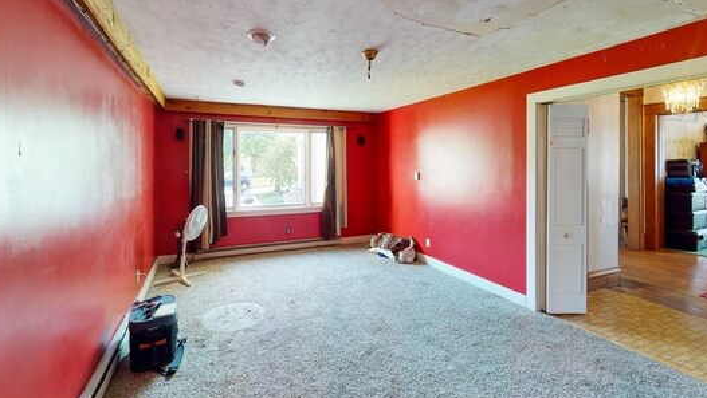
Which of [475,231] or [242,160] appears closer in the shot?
[475,231]

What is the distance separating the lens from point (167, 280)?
3947mm

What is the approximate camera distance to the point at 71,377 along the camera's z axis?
5.42 ft

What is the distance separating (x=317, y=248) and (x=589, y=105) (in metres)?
4.22

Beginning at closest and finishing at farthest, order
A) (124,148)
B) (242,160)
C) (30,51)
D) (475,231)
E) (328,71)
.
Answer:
1. (30,51)
2. (124,148)
3. (328,71)
4. (475,231)
5. (242,160)

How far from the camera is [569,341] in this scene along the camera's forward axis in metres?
2.90

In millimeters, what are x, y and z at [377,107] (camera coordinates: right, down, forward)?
(372, -1509, 5628)

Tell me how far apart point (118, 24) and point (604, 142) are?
16.3 feet

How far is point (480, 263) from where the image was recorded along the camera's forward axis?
13.7ft

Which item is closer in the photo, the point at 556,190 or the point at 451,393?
the point at 451,393

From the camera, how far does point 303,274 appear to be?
4470 mm

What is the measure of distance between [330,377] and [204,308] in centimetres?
168

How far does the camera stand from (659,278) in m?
4.50

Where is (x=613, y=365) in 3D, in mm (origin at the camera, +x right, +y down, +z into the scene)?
(1815, 1170, 2554)

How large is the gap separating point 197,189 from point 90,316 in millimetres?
3244

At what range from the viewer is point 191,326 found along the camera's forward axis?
9.56 ft

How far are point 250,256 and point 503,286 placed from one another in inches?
141

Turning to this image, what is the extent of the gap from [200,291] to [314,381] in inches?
83.9

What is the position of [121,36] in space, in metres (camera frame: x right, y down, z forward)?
(-1.58, -1.10, 2.17)

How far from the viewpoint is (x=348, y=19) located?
7.32ft

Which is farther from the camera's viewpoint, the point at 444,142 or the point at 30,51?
the point at 444,142

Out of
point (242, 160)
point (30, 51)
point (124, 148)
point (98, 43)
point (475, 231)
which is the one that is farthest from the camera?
point (242, 160)

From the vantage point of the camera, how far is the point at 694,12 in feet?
7.55
